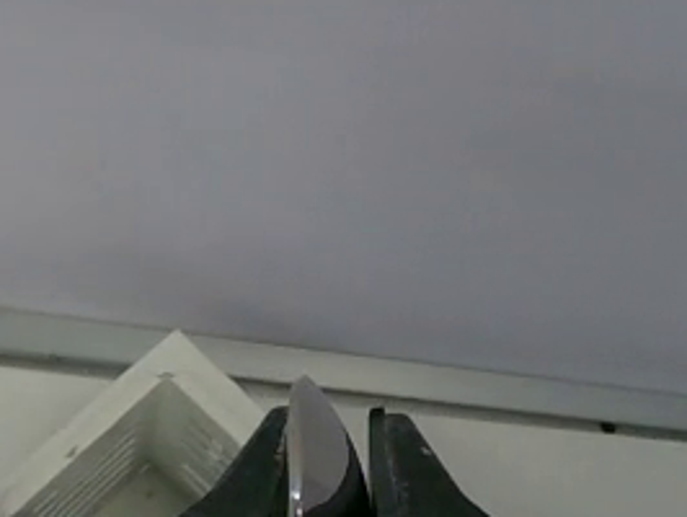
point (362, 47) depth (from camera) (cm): 33.7
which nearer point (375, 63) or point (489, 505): point (375, 63)
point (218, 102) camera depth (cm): 36.4
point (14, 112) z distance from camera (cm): 37.0
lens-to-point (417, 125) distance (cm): 37.3
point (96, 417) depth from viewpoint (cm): 34.5
